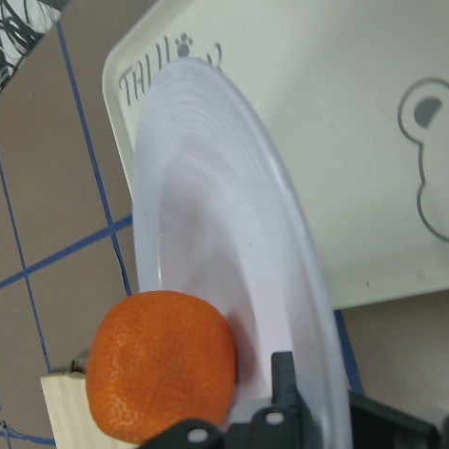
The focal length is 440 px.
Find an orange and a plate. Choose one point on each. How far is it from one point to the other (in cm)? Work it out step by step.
Orange: at (161, 370), depth: about 24.8 cm
Plate: at (222, 235), depth: about 26.3 cm
Difference in the image plane: about 8.2 cm
Depth difference = 26.3 - 24.8 = 1.5 cm
Total distance = sqrt(difference in the image plane^2 + depth difference^2) = sqrt(8.2^2 + 1.5^2) = 8.3 cm
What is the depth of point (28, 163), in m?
0.570
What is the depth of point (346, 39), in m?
0.270
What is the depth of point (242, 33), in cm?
31.9
